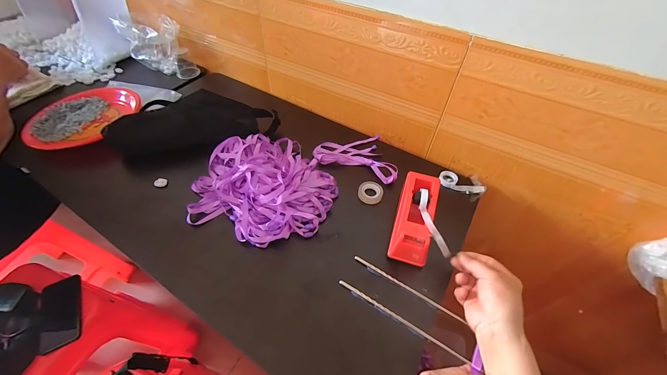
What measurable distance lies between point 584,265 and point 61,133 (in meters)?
1.229

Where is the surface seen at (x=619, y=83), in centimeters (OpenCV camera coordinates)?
(41.1, -14.9, 40.6)

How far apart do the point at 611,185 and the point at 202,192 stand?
29.77 inches

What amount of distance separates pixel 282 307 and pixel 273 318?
0.020 m

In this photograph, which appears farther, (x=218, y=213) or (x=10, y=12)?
(x=10, y=12)

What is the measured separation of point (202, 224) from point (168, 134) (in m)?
0.255

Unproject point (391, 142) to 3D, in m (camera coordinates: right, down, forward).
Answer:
(0.139, -0.107, 0.680)

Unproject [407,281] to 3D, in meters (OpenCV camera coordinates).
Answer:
(0.117, 0.149, 0.450)

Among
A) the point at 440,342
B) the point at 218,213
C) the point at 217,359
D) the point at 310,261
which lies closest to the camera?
the point at 440,342

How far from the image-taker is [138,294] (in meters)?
1.268

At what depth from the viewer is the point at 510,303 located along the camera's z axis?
0.351m

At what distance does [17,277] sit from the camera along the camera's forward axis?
779mm

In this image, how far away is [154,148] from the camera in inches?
24.25

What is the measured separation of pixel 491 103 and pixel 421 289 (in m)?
0.351

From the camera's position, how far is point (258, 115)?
688mm

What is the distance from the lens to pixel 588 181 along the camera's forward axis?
52.4 cm

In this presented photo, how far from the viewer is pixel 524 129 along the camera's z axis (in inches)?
20.20

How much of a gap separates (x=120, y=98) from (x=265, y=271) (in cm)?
59.3

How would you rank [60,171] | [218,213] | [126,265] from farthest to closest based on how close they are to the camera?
1. [126,265]
2. [60,171]
3. [218,213]

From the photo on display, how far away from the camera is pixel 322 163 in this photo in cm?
60.9

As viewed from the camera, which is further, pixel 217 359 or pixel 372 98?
pixel 217 359

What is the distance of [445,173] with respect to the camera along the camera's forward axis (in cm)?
59.9

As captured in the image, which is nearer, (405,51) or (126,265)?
(405,51)
